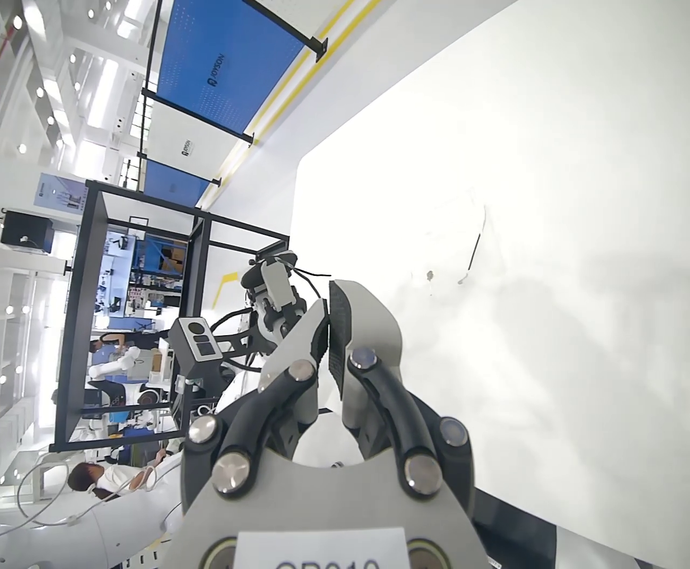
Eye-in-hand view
Input: Give me the range from the camera to the spot at pixel (144, 57).
Output: about 3.21 m
Input: Guess how far the spot at pixel (137, 23) is from the lens.
Output: about 2.82 m
Input: Is the spot at pixel (158, 129) nearer than 1 m to the camera or not? Yes or no?
Output: no
Input: depth from camera for the spot at pixel (156, 169)
Output: about 3.36 m
Input: quick check: the spot at pixel (209, 166) or the spot at pixel (491, 136) closer to cam?
Output: the spot at pixel (491, 136)
Input: Is the spot at pixel (107, 50) more distant from the camera than 2 m? Yes or no?
Output: yes
